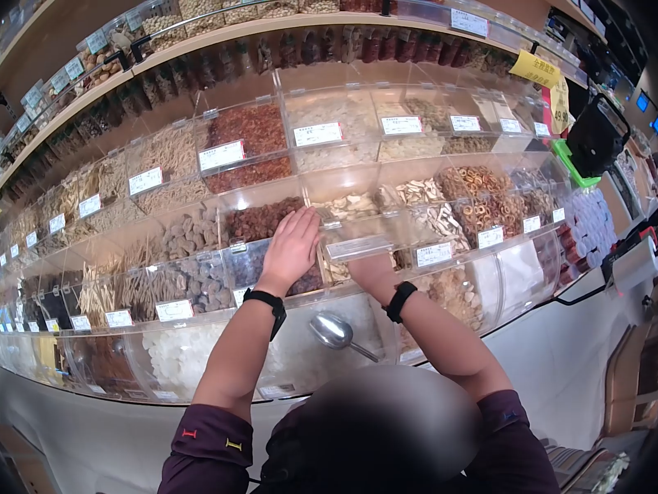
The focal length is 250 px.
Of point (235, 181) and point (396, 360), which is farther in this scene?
point (396, 360)

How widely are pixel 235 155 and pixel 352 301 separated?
1.929 feet

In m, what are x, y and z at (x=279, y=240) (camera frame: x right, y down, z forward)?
(-0.089, -0.012, 0.449)

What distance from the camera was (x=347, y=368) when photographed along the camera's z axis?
29.10 inches

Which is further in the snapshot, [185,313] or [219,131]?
[219,131]

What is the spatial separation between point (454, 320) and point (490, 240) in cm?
31.3

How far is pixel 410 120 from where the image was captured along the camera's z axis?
0.49m

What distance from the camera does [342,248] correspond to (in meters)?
0.39

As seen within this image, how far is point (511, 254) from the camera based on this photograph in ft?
2.70

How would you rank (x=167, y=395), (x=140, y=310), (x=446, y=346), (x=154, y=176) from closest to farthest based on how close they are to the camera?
(x=446, y=346), (x=154, y=176), (x=140, y=310), (x=167, y=395)

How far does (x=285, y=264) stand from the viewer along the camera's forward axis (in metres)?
0.44

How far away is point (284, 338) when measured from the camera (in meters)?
0.77

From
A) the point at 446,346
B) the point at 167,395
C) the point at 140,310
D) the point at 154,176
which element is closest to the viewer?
the point at 446,346

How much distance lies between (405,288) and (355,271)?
0.332ft

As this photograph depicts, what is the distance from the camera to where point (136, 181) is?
16.77 inches

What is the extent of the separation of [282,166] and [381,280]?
12.22 inches

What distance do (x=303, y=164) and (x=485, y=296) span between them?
0.75m

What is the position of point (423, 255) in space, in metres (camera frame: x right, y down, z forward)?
(0.205, 0.019, 0.523)

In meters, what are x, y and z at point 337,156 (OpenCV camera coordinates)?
(0.019, -0.200, 0.540)

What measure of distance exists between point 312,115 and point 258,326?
0.51m

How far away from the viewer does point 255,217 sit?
0.58 m

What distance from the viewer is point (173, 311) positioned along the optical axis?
0.46m

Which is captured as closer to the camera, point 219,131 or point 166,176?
point 166,176
